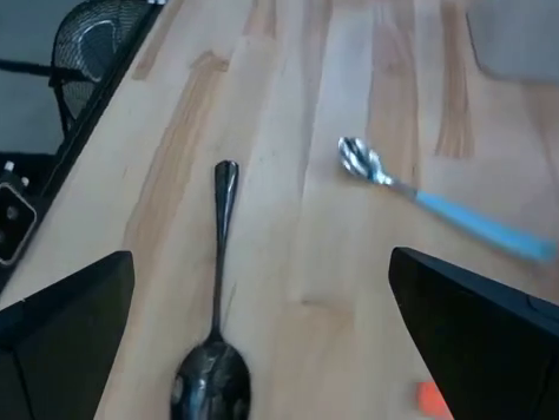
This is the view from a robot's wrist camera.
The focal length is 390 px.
How far are the tips of the gripper jaws from the black spoon at (211, 382) in m?
0.124 metres
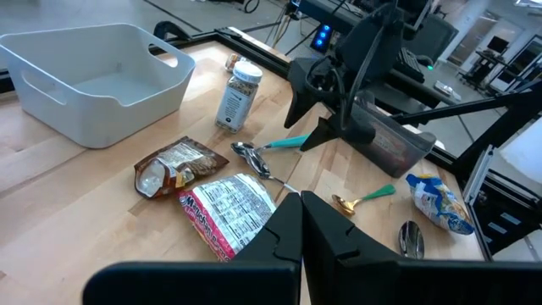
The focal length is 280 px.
How far are the tips of the gripper jaws from the spice jar at (241, 85) in m?
0.329 metres
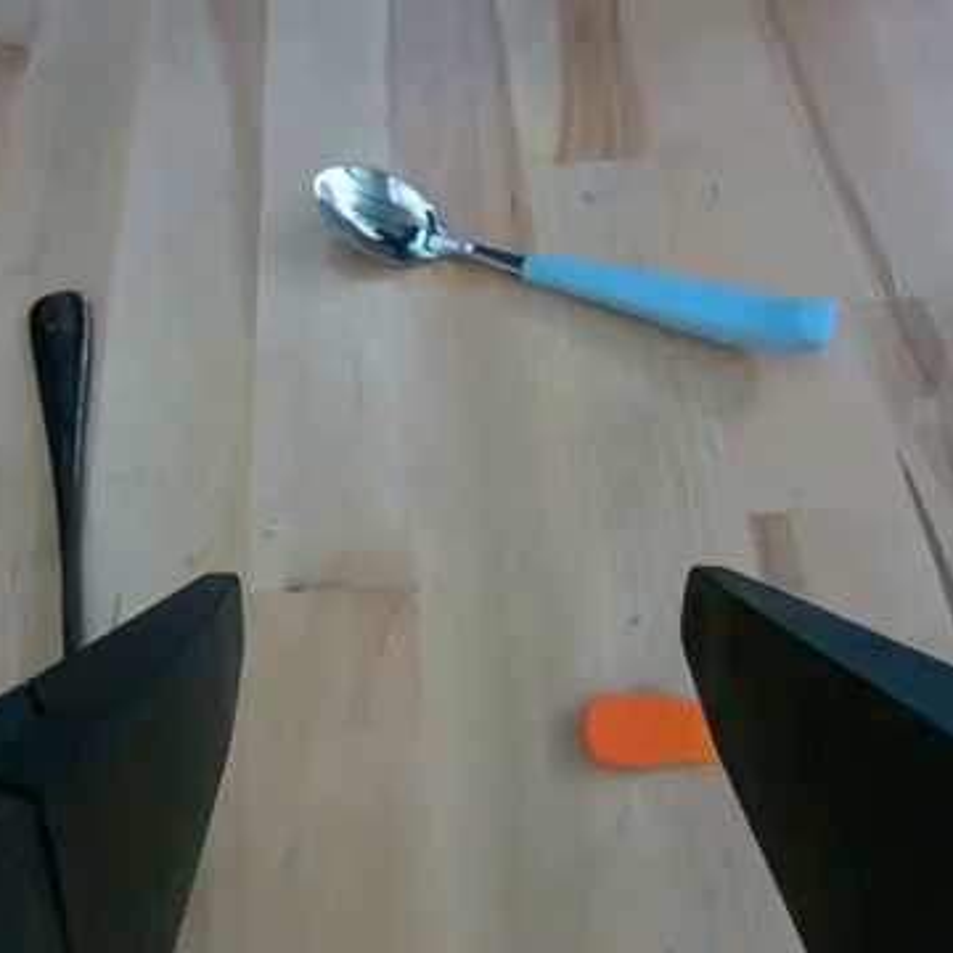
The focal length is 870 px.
How far are the tips of the gripper jaws from the blue-handled spoon at (379, 210) in m?
0.180 metres
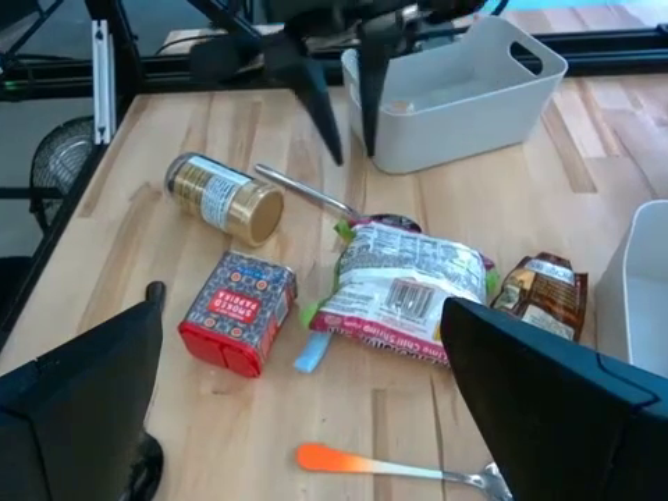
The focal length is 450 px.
How far are the tips of the gripper jaws from the silver spoon at (320, 458) in m?
0.236 metres
